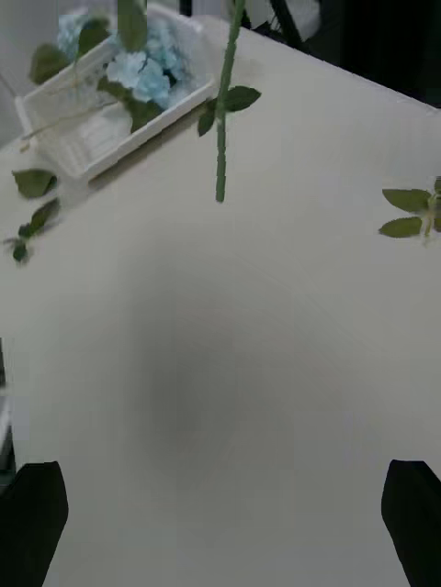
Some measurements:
Does the spot at pixel column 234, row 72 lie beyond 160 cm of the camera? Write 1 for yes and 0 for no.
0
the depth at the spot at pixel column 273, row 404?
37.4 cm
farther from camera: the spot at pixel column 407, row 88 or the spot at pixel column 354, row 219?
the spot at pixel column 407, row 88
